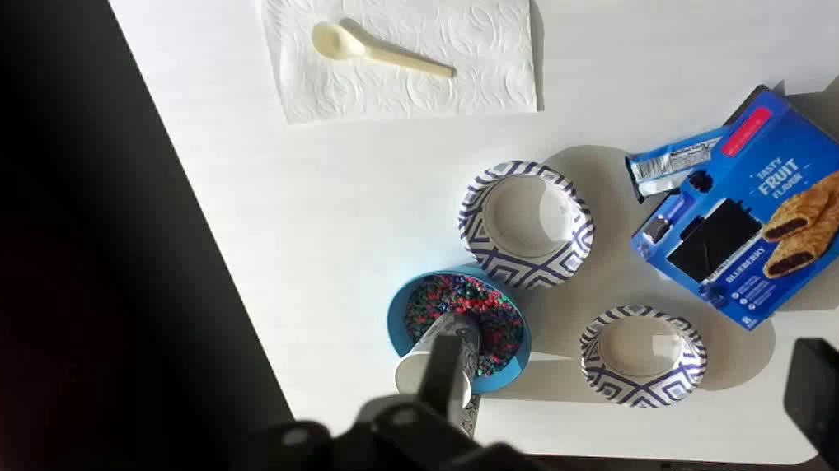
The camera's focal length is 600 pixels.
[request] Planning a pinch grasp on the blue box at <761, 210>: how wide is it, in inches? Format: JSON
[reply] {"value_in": 7.5}
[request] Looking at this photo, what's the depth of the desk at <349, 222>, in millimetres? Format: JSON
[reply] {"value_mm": 733}
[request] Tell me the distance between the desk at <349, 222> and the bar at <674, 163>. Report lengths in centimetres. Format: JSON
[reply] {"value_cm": 38.4}
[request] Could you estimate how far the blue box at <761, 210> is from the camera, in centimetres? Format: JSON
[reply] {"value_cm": 57.8}
